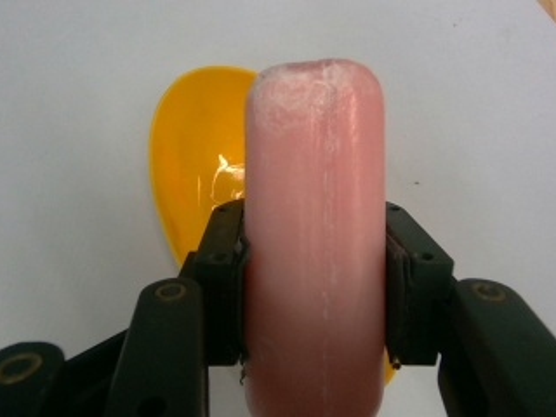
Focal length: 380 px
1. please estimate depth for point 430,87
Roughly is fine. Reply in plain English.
The camera is 206 millimeters from point 430,87.
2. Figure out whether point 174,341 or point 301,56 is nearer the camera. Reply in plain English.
Looks like point 174,341.
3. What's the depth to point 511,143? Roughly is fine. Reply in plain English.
202 millimeters or so.
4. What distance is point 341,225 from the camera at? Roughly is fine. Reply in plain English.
74 millimeters or so.
